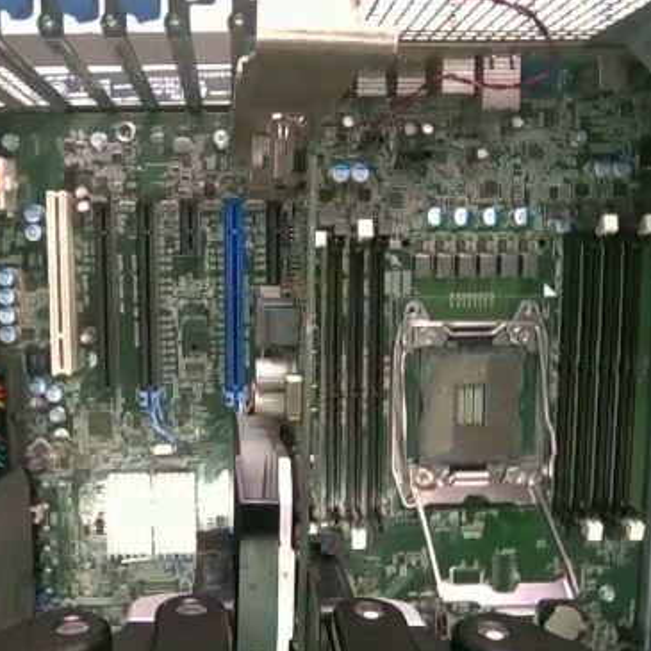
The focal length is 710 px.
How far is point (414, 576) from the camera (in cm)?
35.5
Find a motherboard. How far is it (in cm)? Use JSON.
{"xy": [427, 291], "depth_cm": 34.1}
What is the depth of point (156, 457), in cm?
34.8
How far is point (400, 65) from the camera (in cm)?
31.4
